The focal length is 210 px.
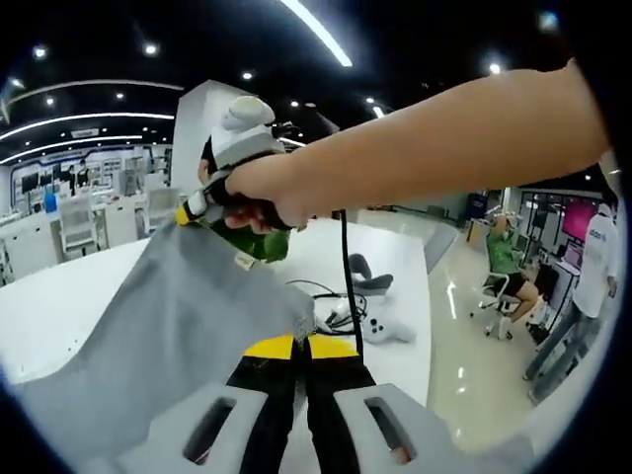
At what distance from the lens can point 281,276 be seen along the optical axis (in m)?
0.685

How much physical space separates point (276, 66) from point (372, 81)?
160.9 centimetres

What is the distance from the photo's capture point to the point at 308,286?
2.083ft

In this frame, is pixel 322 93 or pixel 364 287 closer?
pixel 364 287

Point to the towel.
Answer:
[187, 317]

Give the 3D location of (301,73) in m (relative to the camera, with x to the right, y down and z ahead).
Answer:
(-0.140, -2.696, 2.582)

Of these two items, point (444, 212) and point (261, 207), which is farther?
point (444, 212)

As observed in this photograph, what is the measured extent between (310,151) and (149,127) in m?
6.544

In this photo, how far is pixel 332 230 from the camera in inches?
53.56

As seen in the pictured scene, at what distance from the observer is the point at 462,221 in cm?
546.8

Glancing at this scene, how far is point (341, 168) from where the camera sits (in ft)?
0.456

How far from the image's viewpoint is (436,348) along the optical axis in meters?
1.454

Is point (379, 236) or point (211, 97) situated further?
point (211, 97)

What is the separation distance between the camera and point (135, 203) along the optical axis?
1832 mm

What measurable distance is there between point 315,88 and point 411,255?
3.499 meters

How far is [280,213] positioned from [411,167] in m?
0.120

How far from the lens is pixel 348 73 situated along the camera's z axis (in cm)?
252.5

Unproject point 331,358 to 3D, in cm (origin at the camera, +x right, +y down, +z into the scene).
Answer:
(1.0, 5.4, 8.5)
